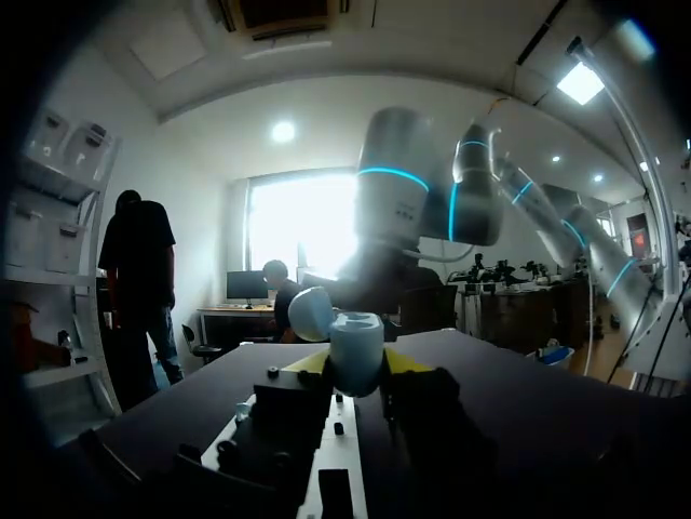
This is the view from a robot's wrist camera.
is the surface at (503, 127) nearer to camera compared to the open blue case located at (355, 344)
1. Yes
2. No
2. No
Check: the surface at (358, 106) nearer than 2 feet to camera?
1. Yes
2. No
2. No
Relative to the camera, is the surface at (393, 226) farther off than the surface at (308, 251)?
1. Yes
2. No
2. No
